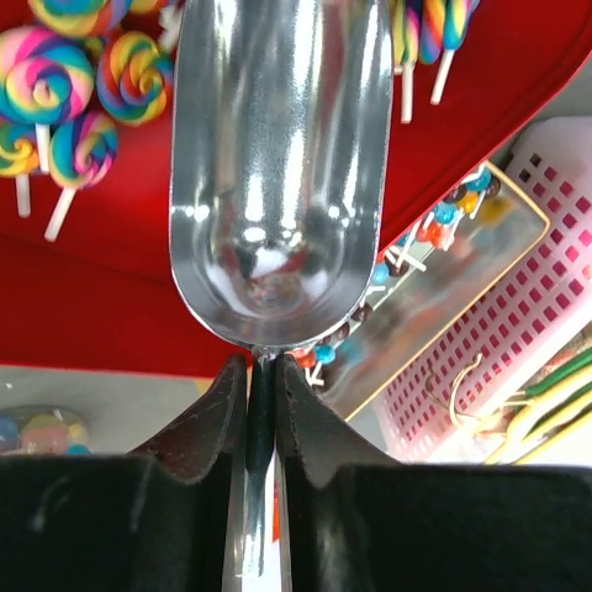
Along where the gripper points, the separation between its tips and the scoop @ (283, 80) is 3.9 centimetres.
I need to move sideways to line up with the scoop, and the move is 0.6 centimetres right.
